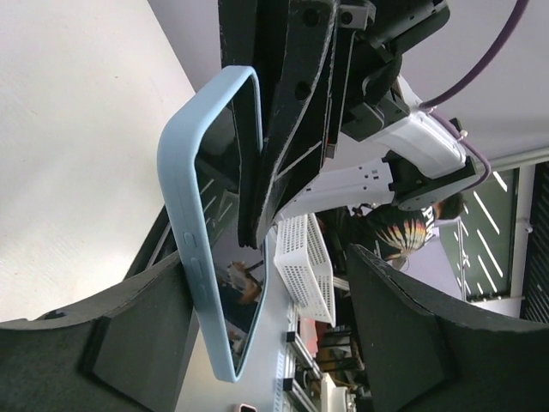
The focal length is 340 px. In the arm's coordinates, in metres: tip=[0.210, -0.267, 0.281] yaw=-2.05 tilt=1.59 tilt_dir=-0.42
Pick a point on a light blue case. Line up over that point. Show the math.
Light blue case: at (184, 132)
Spot straight below the gripper: (230, 259)
Offset right in the image ≈ -0.071 m
Offset up in the image ≈ -0.010 m (measured in the arm's xy plane; from this camera angle, the point appears above the landing spot)
Image right, in the arm's axes = (cos(yaw), sin(yaw)) = (cos(-2.05), sin(-2.05)) = (-0.461, -0.887)
Image up, in the arm's axes = (-sin(yaw), cos(yaw)) = (0.887, -0.461)
Move = offset right · image right + offset up · image up = -0.071 · (-0.461, -0.887) + (-0.010) · (0.887, -0.461) = (0.024, 0.068) m
Goal = tip + move = (0.210, -0.267) + (0.024, 0.068) = (0.234, -0.199) m
Distance to move = √(0.024² + 0.068²) = 0.072 m
Lined up to begin with (within 0.02 m)? 0.072 ≥ 0.02, so no
